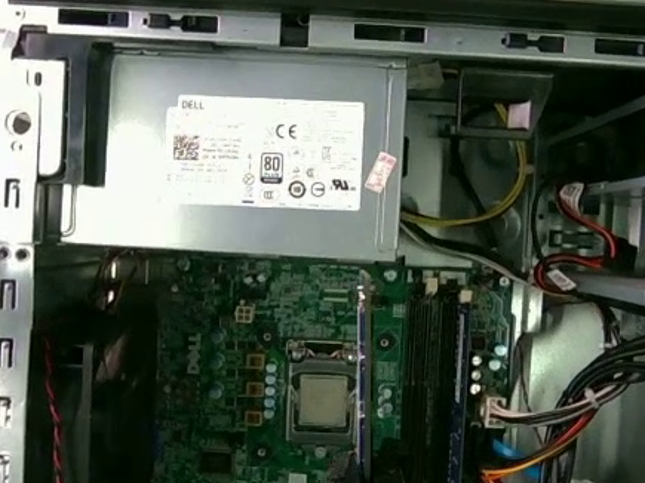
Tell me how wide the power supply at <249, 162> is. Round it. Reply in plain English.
8 centimetres, roughly.
